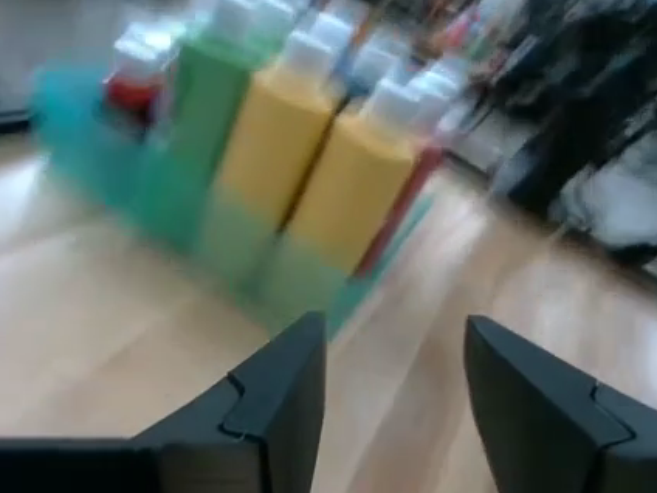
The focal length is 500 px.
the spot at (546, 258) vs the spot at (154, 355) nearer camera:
spot at (154, 355)
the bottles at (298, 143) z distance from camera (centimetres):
27.9
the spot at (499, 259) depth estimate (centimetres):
51.1
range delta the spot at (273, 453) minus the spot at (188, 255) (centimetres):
-27.0
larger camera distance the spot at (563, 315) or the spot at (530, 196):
spot at (530, 196)
